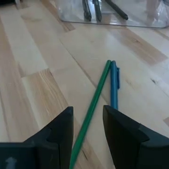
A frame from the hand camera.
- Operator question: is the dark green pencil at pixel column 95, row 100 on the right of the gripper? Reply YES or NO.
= YES.
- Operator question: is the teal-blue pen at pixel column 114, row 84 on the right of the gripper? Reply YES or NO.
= YES.
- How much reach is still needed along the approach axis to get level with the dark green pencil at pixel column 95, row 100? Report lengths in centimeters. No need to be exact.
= 8
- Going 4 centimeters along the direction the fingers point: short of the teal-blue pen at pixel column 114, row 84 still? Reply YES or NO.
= YES.
